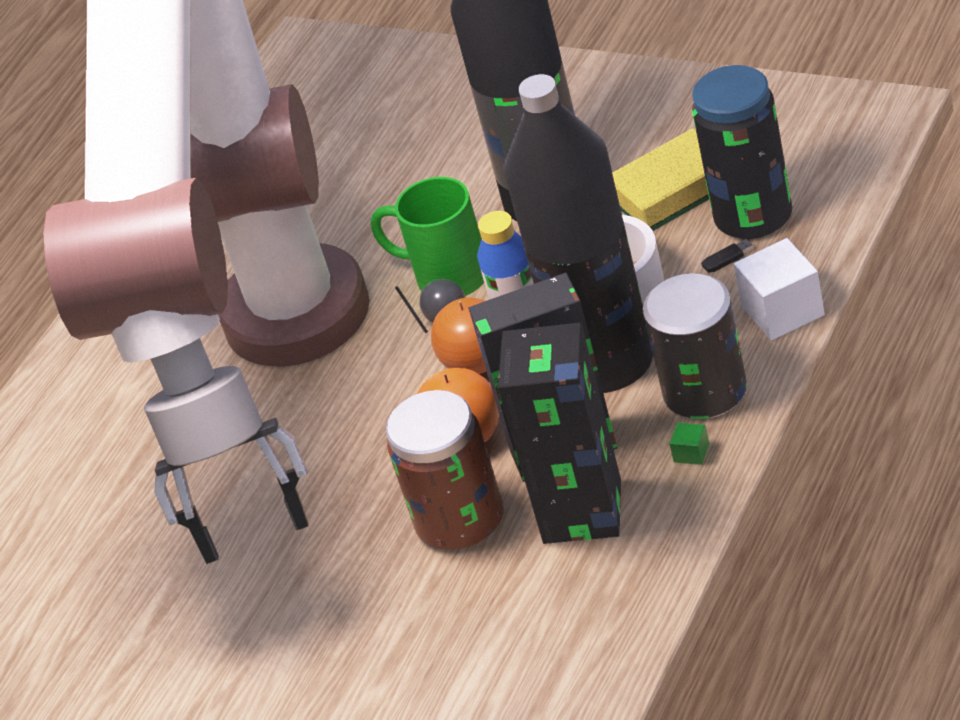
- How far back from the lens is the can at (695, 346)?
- ~2.16 meters
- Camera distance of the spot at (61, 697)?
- ~2.15 meters
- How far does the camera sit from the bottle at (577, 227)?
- ~2.14 meters
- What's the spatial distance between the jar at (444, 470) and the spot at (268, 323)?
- ~0.35 meters
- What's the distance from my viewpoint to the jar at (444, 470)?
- ~2.10 meters
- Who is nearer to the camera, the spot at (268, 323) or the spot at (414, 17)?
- the spot at (268, 323)
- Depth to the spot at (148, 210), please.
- ~1.97 meters
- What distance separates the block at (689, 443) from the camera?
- ~2.17 meters
